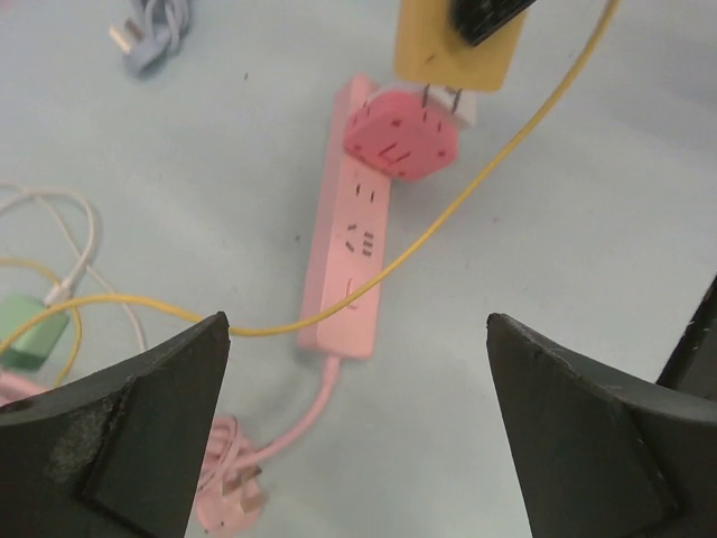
Filling the blank in 'the teal plug @ x=28, y=353 is to the ___ of the pink power strip @ x=352, y=213', which word makes it true, left or right? Left.
Measuring distance in pixels from the image's bottom edge, which of the pink power strip @ x=352, y=213 or the teal plug @ x=28, y=353 is closer? The teal plug.
If the arm carries something sideways from the teal plug @ x=28, y=353 to the pink power strip @ x=352, y=213, which direction does it move across the picture, left or right? Right.
